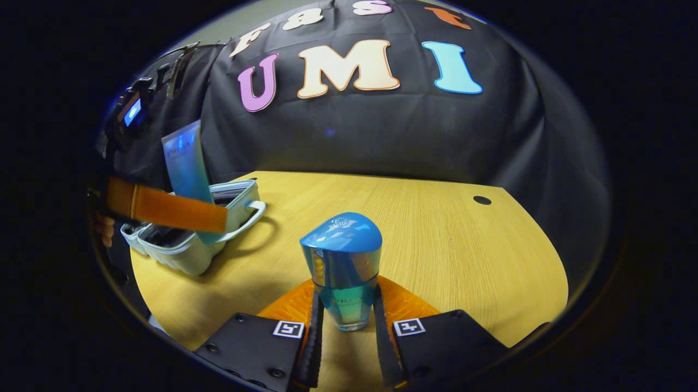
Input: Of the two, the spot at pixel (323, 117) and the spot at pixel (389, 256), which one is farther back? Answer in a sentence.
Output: The spot at pixel (323, 117) lies farther out.
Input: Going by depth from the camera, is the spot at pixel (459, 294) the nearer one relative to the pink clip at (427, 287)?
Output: I don't see the pink clip anywhere in the frame.
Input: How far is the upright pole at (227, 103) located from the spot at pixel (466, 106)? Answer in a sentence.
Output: I don't see any upright pole in this image.
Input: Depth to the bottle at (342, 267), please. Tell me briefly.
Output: About 8.7 cm.
